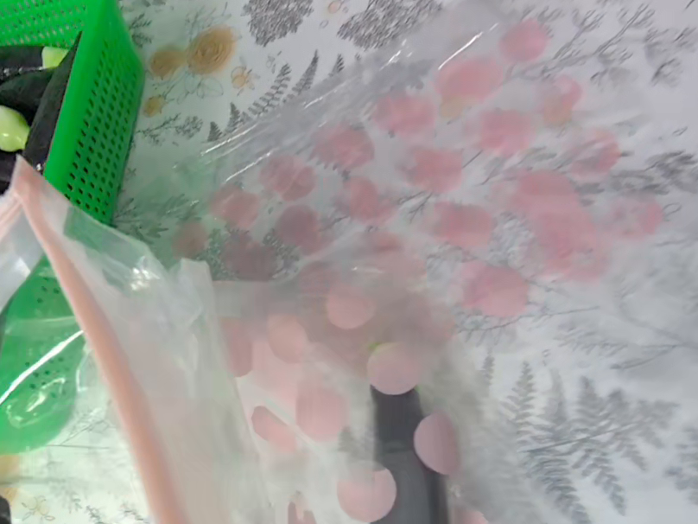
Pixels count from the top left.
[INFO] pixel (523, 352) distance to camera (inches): 12.8
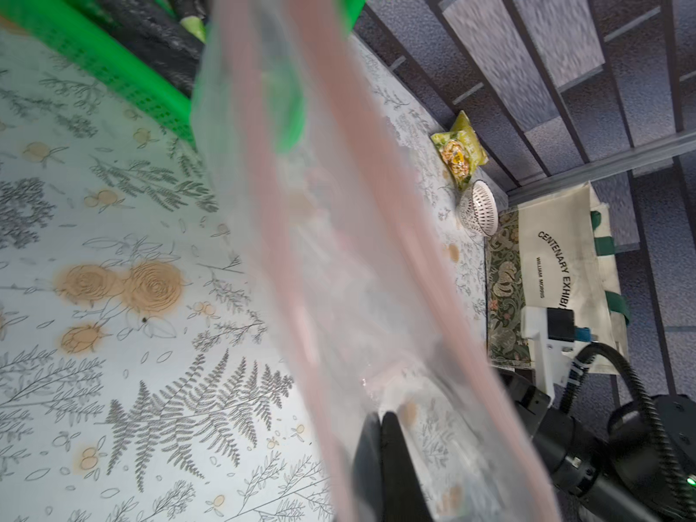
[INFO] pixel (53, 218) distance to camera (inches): 9.5
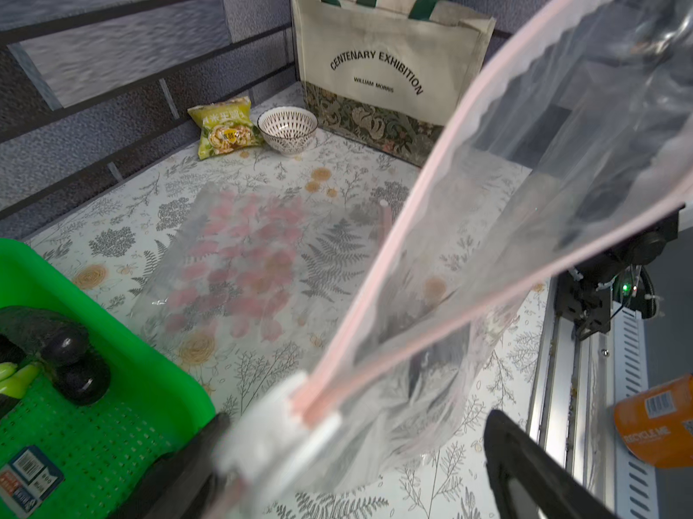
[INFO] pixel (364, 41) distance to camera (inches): 19.5
